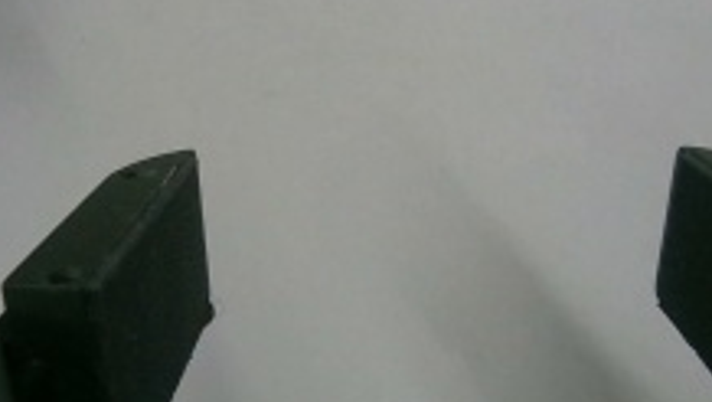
Of the point at (700, 354) and the point at (161, 151), which one is farther from the camera? Reply in plain English.
=> Comparing the point at (700, 354) and the point at (161, 151), the more distant object is the point at (161, 151).
What's the as-the-crow-flies distance from the point at (471, 269) to the point at (556, 233)? Reply in plain English.
=> The segment joining the point at (471, 269) and the point at (556, 233) has a length of 0.8 inches.
Say which is more distant from the camera: the point at (468, 145) or the point at (520, 285). Reply in plain English.
=> Comparing the point at (520, 285) and the point at (468, 145), the more distant object is the point at (468, 145).
Estimate depth: the point at (471, 269). Reply in plain English.
=> The point at (471, 269) appears at a camera distance of 6.0 inches.
Quick one: depth of the point at (677, 201)? Reply in plain English.
=> The depth of the point at (677, 201) is 3.9 inches.
How far from the camera would you say the point at (556, 233) is? Reply in plain English.
=> The point at (556, 233) lies at roughly 5.9 inches from the camera.
